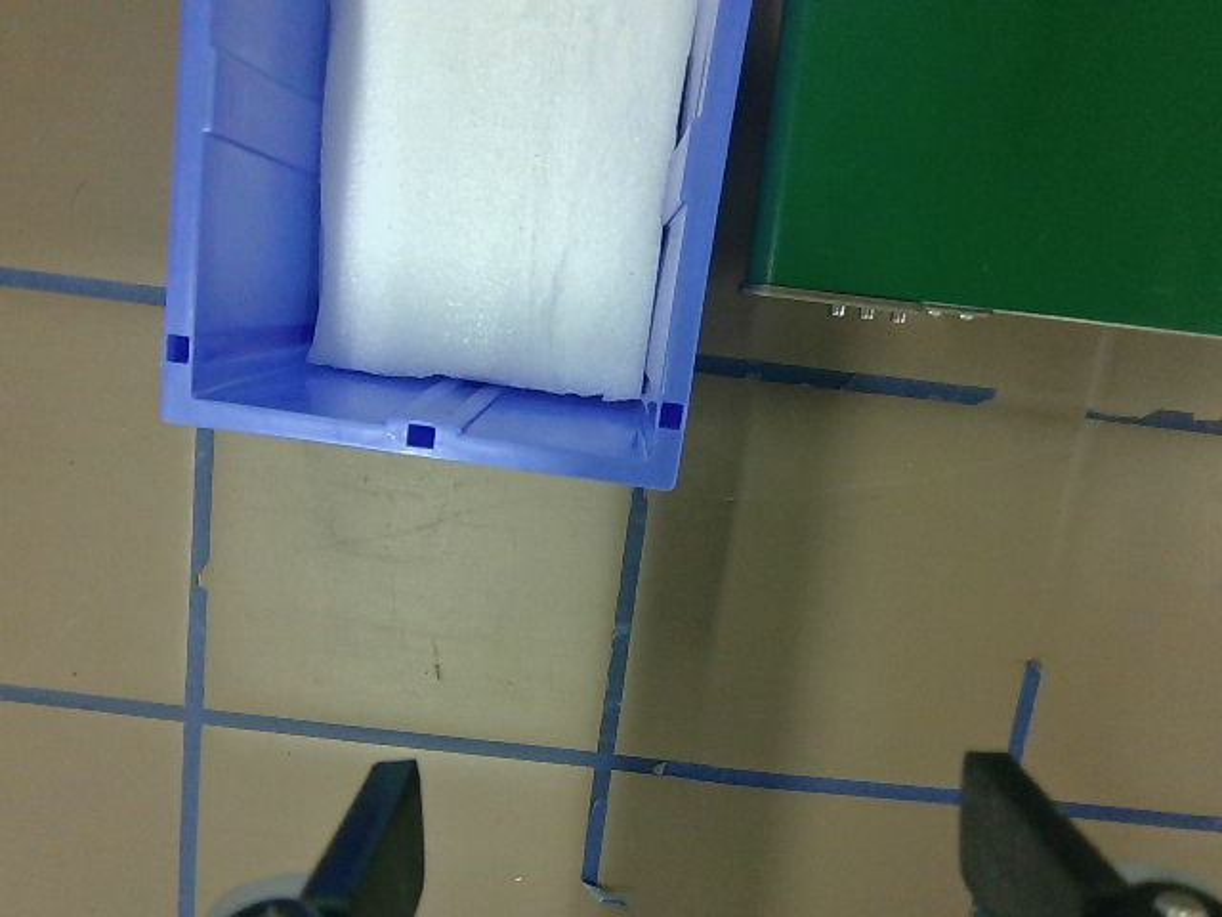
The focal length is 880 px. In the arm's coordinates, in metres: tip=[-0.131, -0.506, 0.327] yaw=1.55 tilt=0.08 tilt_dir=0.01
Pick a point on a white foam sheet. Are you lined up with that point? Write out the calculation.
White foam sheet: pixel (499, 132)
Where the gripper would land: (637, 457)
Error right in the image: about -0.065 m
Error up in the image: about 0.164 m
Image right, in the arm's axes = (cos(yaw), sin(yaw)) = (cos(1.55), sin(1.55)) = (0.021, 1.000)
Image up, in the arm's axes = (-sin(yaw), cos(yaw)) = (-1.000, 0.021)
Move = error right * image right + error up * image up = -0.065 * (0.021, 1.000) + 0.164 * (-1.000, 0.021) = (-0.165, -0.062) m
New position = tip + move = (-0.131, -0.506) + (-0.165, -0.062) = (-0.296, -0.568) m
Length of the move = sqrt((-0.165)^2 + (-0.062)^2) = 0.176 m
Lined up (within 0.02 m)? 0.176 >= 0.02, so no
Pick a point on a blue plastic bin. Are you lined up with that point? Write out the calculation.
Blue plastic bin: pixel (243, 234)
Where the gripper would land: (637, 457)
Error right in the image: about -0.162 m
Error up in the image: about 0.114 m
Image right, in the arm's axes = (cos(yaw), sin(yaw)) = (cos(1.55), sin(1.55)) = (0.021, 1.000)
Image up, in the arm's axes = (-sin(yaw), cos(yaw)) = (-1.000, 0.021)
Move = error right * image right + error up * image up = -0.162 * (0.021, 1.000) + 0.114 * (-1.000, 0.021) = (-0.117, -0.160) m
New position = tip + move = (-0.131, -0.506) + (-0.117, -0.160) = (-0.248, -0.666) m
Length of the move = sqrt((-0.117)^2 + (-0.160)^2) = 0.198 m
Lined up (within 0.02 m)? 0.198 >= 0.02, so no
